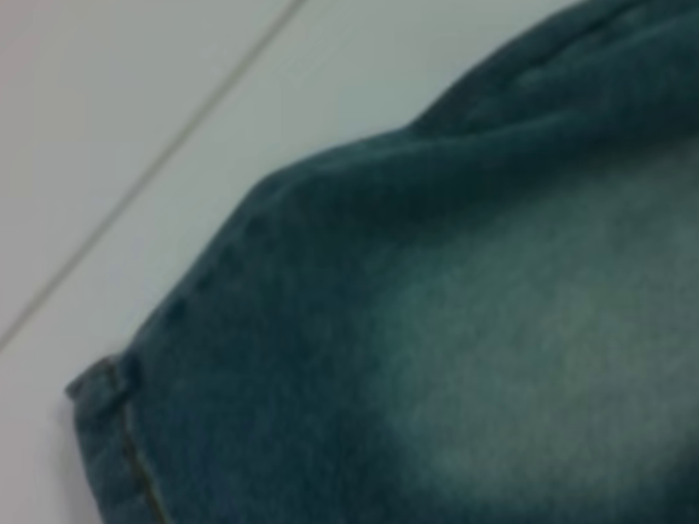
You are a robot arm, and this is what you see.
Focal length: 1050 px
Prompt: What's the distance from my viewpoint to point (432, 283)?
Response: I'd say 30.8 cm.

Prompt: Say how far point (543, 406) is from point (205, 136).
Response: My estimate is 16.1 cm.

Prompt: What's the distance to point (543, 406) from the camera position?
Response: Its depth is about 28.0 cm.

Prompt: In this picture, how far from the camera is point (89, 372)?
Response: 33.5 cm, roughly.

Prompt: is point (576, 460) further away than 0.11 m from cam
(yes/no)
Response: Yes

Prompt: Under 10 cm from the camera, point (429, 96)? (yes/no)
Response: No

